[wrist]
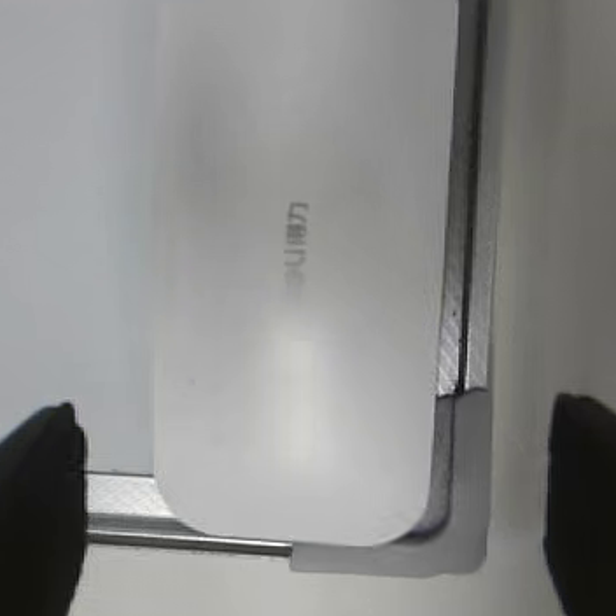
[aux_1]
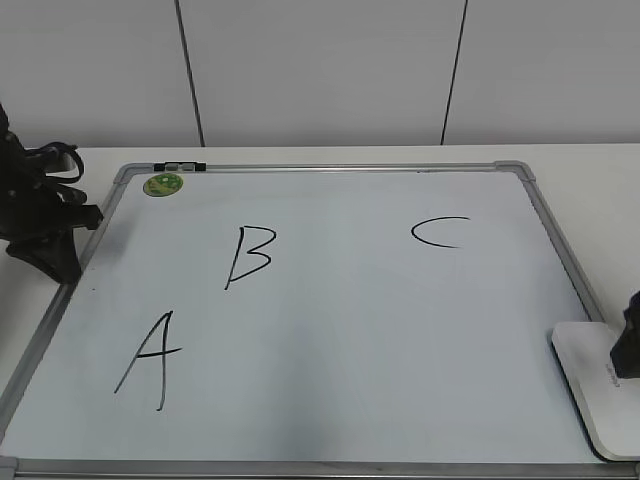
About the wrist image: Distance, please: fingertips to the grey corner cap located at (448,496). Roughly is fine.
about 4 inches
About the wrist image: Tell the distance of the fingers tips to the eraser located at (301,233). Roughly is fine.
about 3 inches
